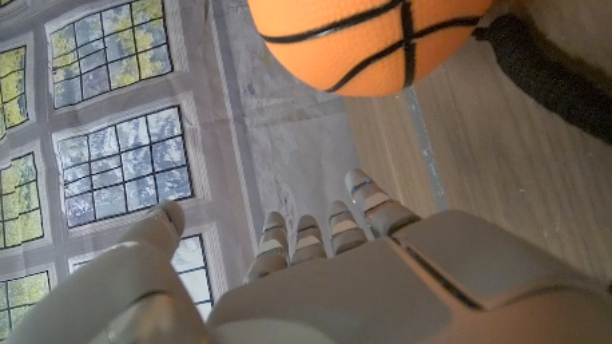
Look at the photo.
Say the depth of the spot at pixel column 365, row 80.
14.0 cm
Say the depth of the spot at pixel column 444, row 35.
12.9 cm
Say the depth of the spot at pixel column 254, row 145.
54.0 cm
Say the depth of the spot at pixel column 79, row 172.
53.3 cm
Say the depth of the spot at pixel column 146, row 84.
55.3 cm
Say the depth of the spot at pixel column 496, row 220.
20.4 cm
